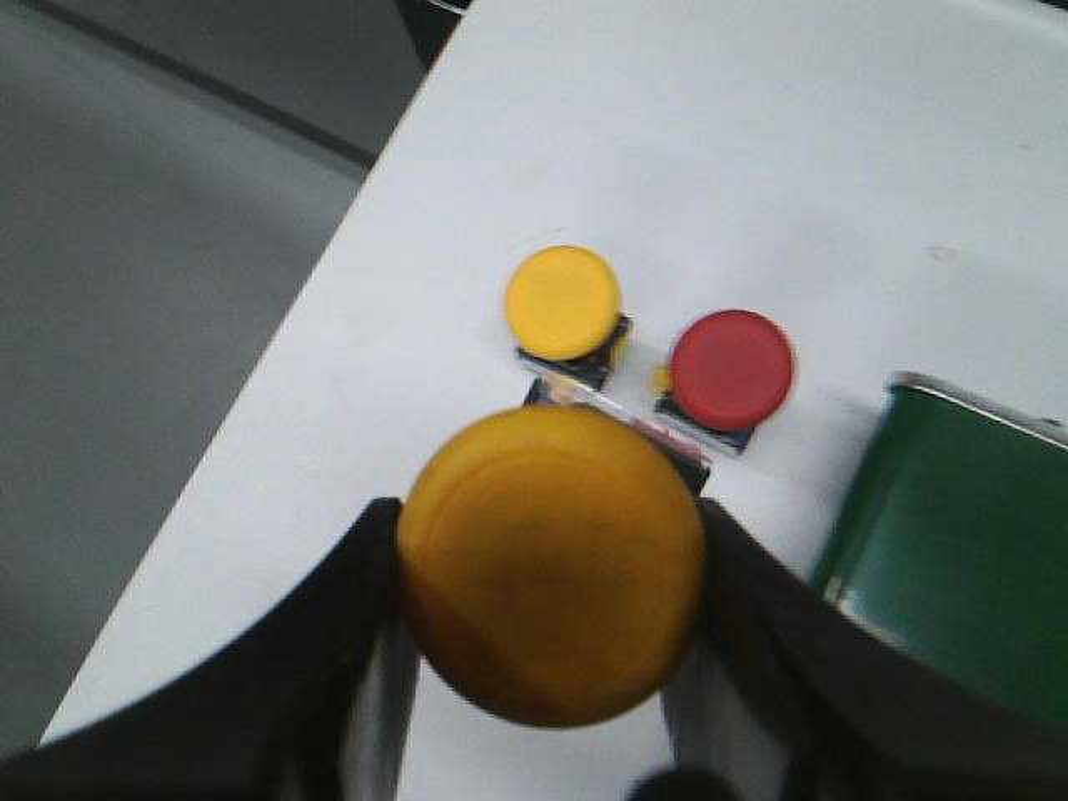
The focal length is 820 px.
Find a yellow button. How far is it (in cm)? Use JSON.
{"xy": [561, 299], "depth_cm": 26.4}
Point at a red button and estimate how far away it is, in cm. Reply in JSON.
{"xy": [731, 359], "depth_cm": 25.3}
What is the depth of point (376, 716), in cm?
9.0
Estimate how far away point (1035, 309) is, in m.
0.32
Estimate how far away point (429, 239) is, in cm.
35.5
